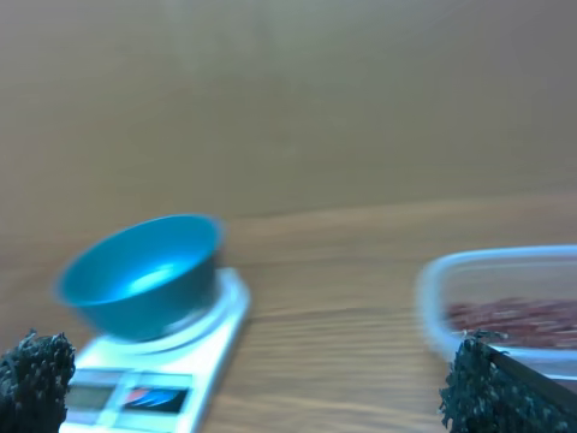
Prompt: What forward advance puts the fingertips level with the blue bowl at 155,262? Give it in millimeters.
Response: 331 millimeters

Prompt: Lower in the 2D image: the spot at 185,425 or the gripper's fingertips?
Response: the spot at 185,425

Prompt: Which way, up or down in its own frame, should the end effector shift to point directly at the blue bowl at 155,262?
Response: down

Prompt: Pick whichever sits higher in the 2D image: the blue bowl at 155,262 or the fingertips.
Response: the blue bowl at 155,262

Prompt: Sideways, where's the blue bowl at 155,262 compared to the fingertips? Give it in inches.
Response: left 5.3 inches

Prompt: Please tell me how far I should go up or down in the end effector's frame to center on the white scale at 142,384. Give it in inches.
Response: down 8.2 inches

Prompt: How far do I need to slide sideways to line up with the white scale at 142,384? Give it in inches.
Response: left 4.4 inches

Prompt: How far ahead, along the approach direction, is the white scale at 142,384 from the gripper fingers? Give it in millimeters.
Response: 179 millimeters

